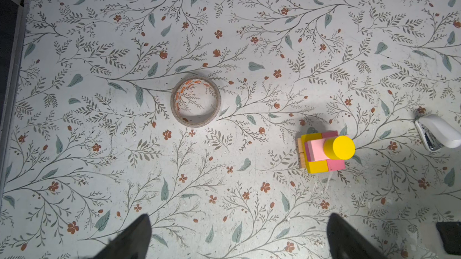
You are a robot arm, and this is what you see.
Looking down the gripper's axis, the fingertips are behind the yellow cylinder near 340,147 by 0.144 m.
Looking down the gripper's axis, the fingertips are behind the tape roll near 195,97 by 0.273 m.
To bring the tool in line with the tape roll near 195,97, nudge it left.
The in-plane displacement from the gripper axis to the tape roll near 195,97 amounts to 0.078 m left and 0.037 m down.
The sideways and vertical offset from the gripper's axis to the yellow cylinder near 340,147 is 0.139 m right and 0.055 m down.
